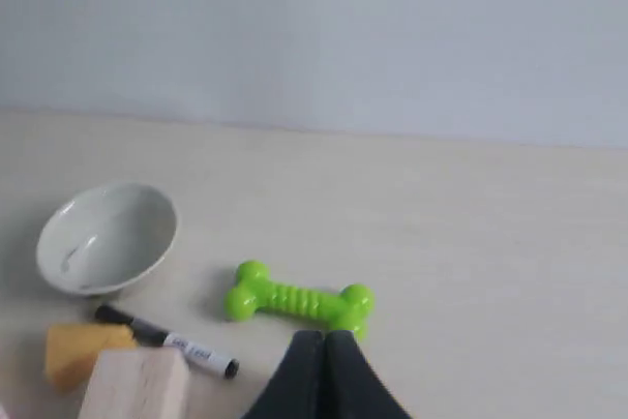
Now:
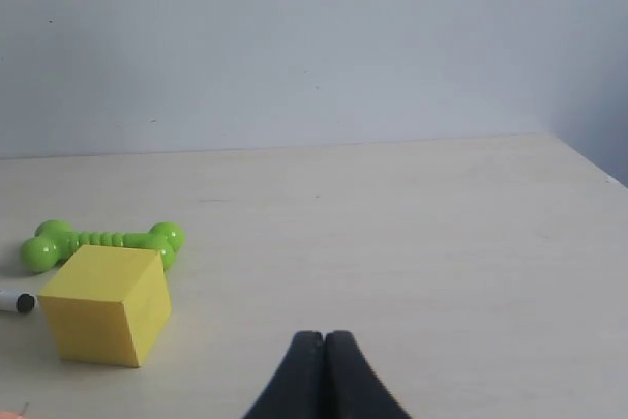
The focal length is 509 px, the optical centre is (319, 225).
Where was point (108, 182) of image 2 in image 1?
[290, 184]
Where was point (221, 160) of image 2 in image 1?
[404, 163]
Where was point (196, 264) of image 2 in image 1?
[382, 336]
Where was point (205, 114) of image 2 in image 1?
[394, 108]
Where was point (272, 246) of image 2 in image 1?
[460, 324]
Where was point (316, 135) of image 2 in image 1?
[515, 139]
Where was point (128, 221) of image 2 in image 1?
[314, 253]
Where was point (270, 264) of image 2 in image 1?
[458, 352]
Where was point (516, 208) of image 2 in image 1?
out of view
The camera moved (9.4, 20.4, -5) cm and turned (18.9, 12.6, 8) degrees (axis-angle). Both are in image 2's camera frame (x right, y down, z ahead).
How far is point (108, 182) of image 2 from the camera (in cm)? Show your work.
Same point in image 1: (290, 184)
Lens distortion: small
With the camera's turn undone = (290, 184) rotated by (-18.9, -12.6, -8) degrees = (177, 370)
Shift in y = 370 - 182 = 188 px
Pixels from centre = 370 - 225 = 145 px
Depth = (focal length × move down - pixels from centre × move ahead) / shift = (509 × 20.4 - 145 × (-5)) / 188 = (10383.6 - (-725)) / 188 = 11108.6 / 188 = 59.1 cm
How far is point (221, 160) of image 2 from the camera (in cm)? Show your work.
Same point in image 1: (404, 163)
Lens distortion: small
With the camera's turn undone = (404, 163) rotated by (-18.9, -12.6, -8) degrees = (293, 329)
Shift in y = 329 - 160 = 169 px
Pixels from centre = 329 - 225 = 104 px
Depth = (focal length × move down - pixels from centre × move ahead) / shift = (509 × 20.4 - 104 × (-5)) / 169 = (10383.6 - (-520)) / 169 = 10903.6 / 169 = 64.5 cm
